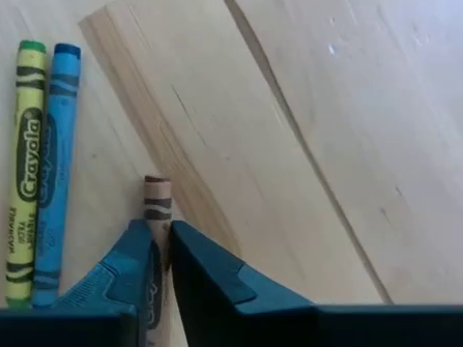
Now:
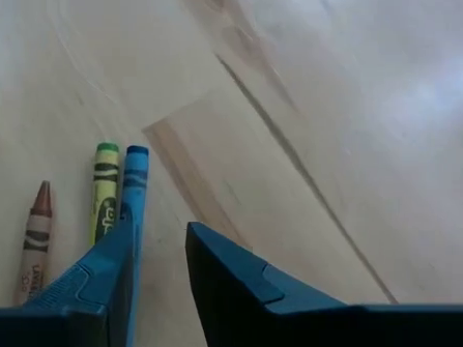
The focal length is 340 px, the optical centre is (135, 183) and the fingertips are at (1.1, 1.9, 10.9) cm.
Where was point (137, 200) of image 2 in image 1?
[63, 110]
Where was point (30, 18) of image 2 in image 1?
out of view
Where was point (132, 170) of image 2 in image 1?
[59, 74]
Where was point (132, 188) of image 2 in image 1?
[58, 96]
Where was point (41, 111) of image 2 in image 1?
out of view
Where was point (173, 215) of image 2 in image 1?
[108, 125]
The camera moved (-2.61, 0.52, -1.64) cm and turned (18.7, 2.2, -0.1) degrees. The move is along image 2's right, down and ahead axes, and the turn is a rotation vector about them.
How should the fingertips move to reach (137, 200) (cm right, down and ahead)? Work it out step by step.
Same point in image 1: (63, 110)
Lens distortion: small
Corrected for the turn = (63, 110) rotated by (-18.7, -2.2, 0.1) degrees = (50, 222)
Shift in x = 50 - 137 = -87 px
Pixels from centre = 50 - 135 = -85 px
Depth = (focal length · move right - pixels from centre · move ahead) / shift = (340 · (-2.61) - (-85) · (-1.64)) / (-87) = (-887.4 - 139.4) / (-87) = -1026.8 / (-87) = 11.8 cm
Right of the camera = (x - centre x) · depth / focal length = (137 - 135) · 11.8 / 340 = 0.1 cm
Down from the camera = (y - centre y) · depth / focal length = (200 - 183) · 11.8 / 340 = 0.6 cm
From the fingertips = (right, down, depth) - fingertips = (0.1, 0.6, 11.8) - (1.1, 1.9, 10.9) = (-1.0, -1.3, 0.9) cm
Is that point where the fingertips would close? maybe
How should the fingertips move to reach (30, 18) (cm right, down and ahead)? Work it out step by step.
Same point in image 1: out of view, so can't triangulate
Depth ≈ 14.0 cm
Right of the camera = (x - centre x) · depth / focal length = (30 - 135) · 14.0 / 340 = -4.3 cm
Down from the camera = (y - centre y) · depth / focal length = (18 - 183) · 14.0 / 340 = -6.8 cm
From the fingertips = (right, down, depth) - fingertips = (-4.3, -6.8, 14.0) - (1.1, 1.9, 10.9) = (-5.4, -8.7, 3.1) cm
Is that point where the fingertips would close? no
